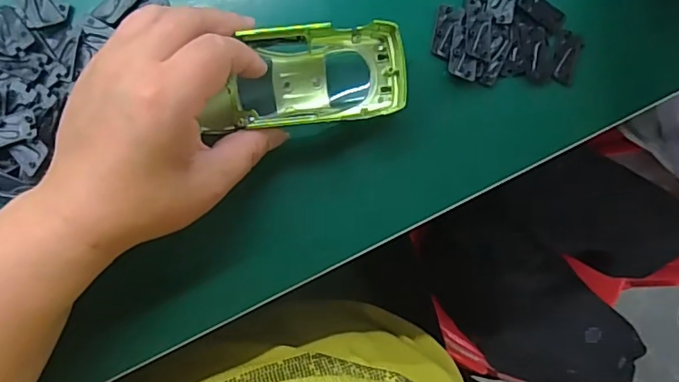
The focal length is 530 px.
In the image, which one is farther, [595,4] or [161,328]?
[595,4]

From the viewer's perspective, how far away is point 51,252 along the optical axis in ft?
0.787

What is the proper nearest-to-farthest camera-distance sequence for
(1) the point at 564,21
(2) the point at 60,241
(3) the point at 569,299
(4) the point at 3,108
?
(2) the point at 60,241
(4) the point at 3,108
(1) the point at 564,21
(3) the point at 569,299

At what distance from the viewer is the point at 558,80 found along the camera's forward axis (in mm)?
356

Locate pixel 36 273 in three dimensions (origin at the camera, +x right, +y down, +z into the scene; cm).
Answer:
(-14.0, 3.9, 23.9)

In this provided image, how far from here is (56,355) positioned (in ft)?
0.925

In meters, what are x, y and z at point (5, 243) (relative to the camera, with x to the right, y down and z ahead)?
(-0.157, 0.025, 0.241)

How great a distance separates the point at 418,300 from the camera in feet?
2.018

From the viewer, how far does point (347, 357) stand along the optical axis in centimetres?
36.9

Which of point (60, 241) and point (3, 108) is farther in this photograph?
point (3, 108)

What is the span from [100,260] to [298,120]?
0.127 m

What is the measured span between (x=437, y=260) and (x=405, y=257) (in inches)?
1.41

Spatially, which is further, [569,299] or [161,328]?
[569,299]

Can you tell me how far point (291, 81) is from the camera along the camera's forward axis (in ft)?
1.058

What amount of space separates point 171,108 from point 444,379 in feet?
0.929

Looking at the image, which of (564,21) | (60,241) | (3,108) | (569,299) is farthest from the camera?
(569,299)

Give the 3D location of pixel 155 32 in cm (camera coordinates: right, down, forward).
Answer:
(-8.8, -7.5, 24.9)

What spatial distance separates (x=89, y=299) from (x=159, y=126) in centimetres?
12.4

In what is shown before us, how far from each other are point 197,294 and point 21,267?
0.335ft

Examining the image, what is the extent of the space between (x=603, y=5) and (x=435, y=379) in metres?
0.281

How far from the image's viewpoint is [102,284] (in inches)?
11.74

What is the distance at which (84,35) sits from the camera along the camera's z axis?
11.86 inches

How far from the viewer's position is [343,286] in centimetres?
61.6
